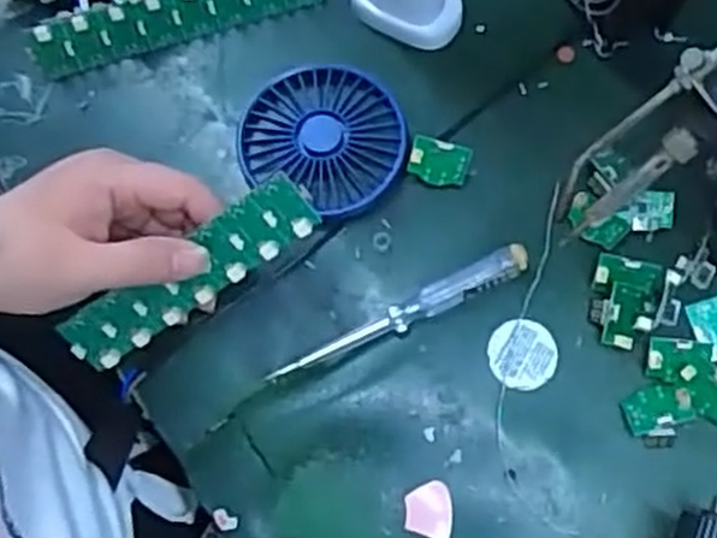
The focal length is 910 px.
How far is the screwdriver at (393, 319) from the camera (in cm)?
45.2
